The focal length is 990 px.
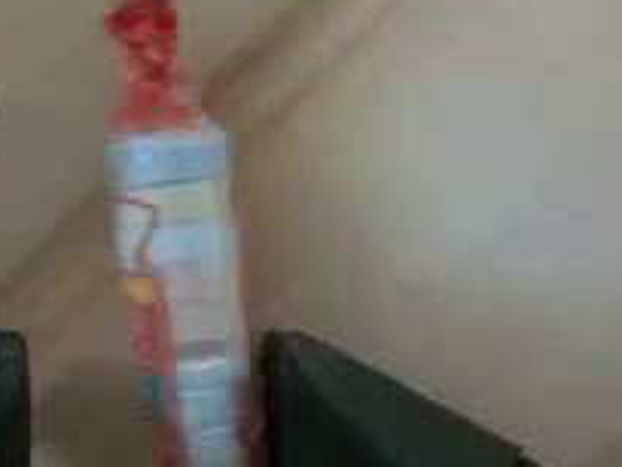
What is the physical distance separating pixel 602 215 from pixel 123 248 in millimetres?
51

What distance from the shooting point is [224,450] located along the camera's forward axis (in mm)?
97

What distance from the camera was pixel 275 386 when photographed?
0.349 ft

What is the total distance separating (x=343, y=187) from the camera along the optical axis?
0.112 m

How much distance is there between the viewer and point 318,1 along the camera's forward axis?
0.111 meters

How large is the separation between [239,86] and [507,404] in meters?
0.044

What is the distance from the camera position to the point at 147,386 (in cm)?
9.8

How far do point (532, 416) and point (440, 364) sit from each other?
1.1cm

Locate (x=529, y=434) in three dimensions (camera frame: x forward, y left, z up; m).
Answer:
(0.114, -0.022, -0.021)

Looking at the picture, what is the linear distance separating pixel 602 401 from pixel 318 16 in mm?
51

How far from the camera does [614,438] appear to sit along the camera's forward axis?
4.53 inches

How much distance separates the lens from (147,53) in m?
0.107

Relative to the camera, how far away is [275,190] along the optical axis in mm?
111

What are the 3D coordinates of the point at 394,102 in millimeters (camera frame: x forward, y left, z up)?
(112, -8, 14)
